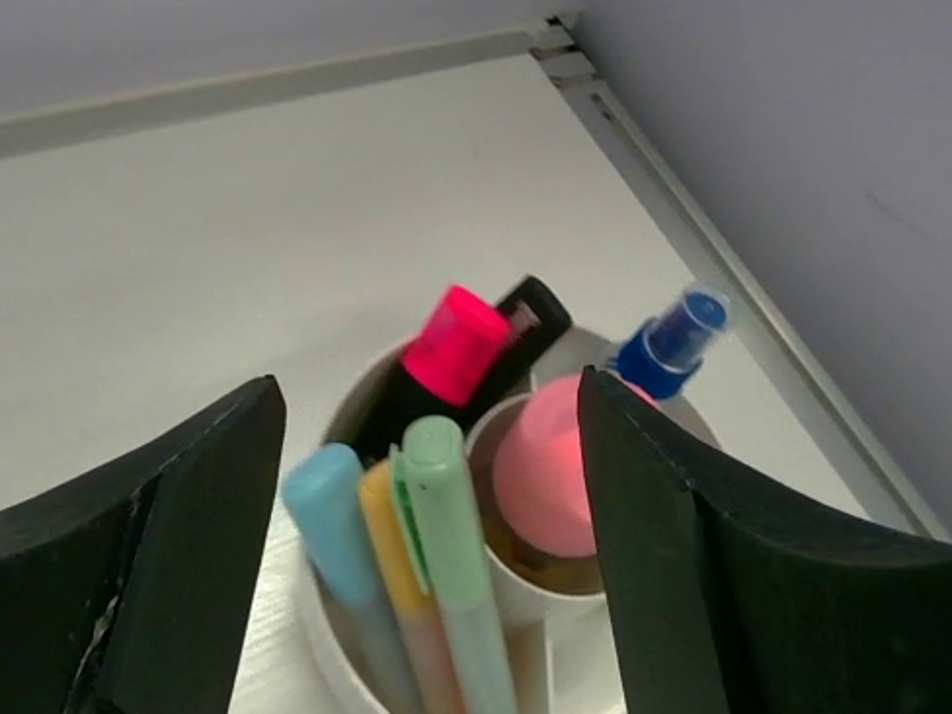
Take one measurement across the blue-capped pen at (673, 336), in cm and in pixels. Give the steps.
Actual size ≈ 1.8 cm
Endpoints: (650, 320), (701, 356)
Size in the image = √((701 − 650)² + (356 − 320)²) = 62 px
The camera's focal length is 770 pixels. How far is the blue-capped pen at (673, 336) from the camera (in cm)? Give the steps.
Depth = focal length × actual size ÷ size in the image = 770 × 1.8 ÷ 62 = 22.4 cm
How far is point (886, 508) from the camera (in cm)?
38.6
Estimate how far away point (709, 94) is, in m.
0.481
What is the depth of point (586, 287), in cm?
41.9
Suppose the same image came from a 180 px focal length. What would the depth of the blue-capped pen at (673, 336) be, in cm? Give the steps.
Depth = focal length × actual size ÷ size in the image = 180 × 1.8 ÷ 62 = 5.2 cm
